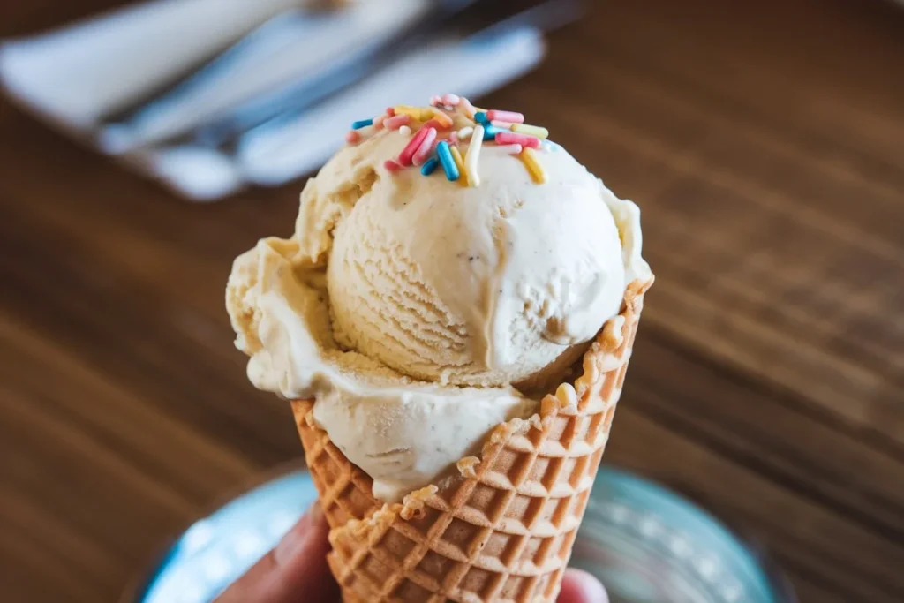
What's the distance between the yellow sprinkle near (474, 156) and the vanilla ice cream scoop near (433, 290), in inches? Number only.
0.9

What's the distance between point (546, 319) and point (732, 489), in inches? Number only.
4.7

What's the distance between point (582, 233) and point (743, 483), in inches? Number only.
4.9

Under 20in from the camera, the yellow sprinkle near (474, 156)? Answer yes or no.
yes

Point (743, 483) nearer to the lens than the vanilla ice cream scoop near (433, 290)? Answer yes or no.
no

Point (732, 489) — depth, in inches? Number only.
12.1

